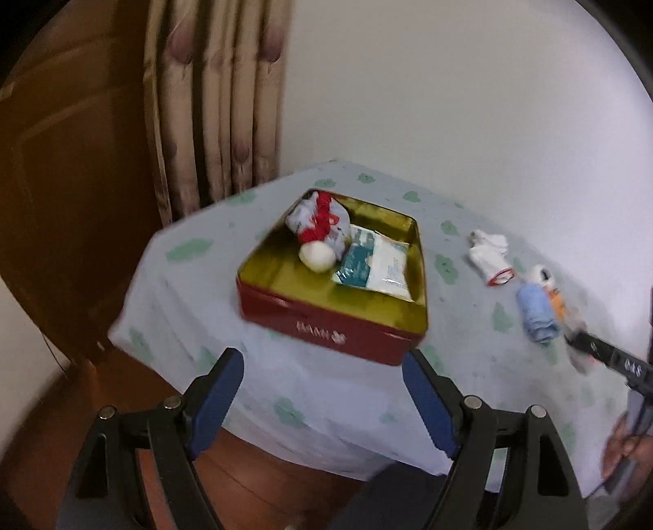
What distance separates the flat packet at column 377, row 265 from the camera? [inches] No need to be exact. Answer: roughly 12 inches
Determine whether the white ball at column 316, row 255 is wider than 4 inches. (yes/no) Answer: no
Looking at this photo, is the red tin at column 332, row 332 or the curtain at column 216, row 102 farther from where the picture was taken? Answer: the curtain
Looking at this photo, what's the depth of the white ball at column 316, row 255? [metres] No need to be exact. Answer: roughly 0.28 metres
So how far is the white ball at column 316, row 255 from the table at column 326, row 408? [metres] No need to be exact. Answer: roughly 0.16 metres
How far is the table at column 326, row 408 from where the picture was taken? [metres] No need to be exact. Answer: roughly 0.20 metres
